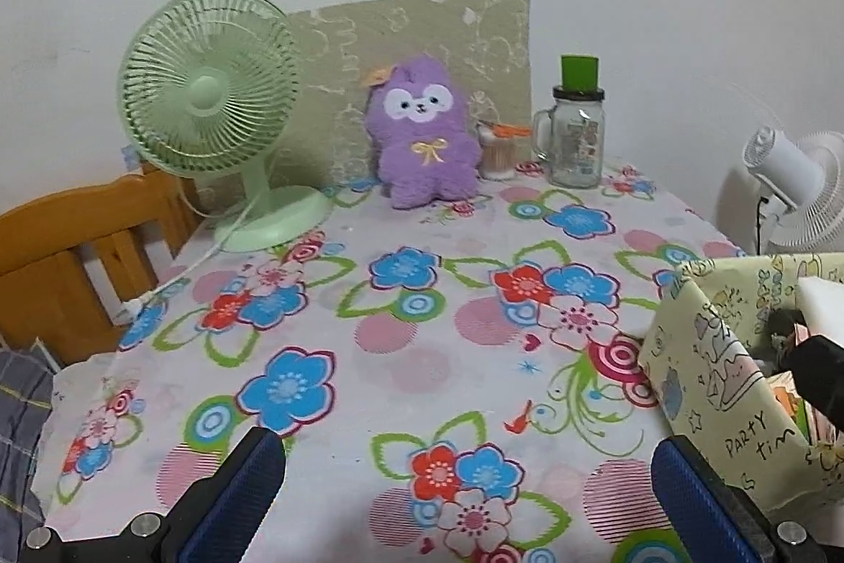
The straight-line distance between the green desk fan at (208, 105) and the small cup at (497, 152) is 39 cm.
In the depth comparison of the green desk fan at (208, 105) and the green lid, the closer one is the green desk fan.
In reality, the purple plush toy is 14 cm wide.
The white fan at (814, 191) appears at a camera distance of 61 cm.
